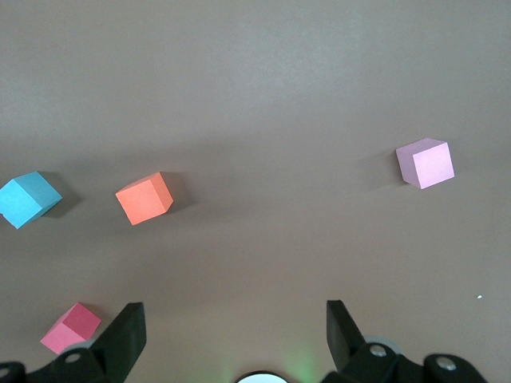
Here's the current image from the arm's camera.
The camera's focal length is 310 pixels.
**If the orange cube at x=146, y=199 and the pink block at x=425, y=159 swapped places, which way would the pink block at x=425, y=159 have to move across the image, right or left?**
left

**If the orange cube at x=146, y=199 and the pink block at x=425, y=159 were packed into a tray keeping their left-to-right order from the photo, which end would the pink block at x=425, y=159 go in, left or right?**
right

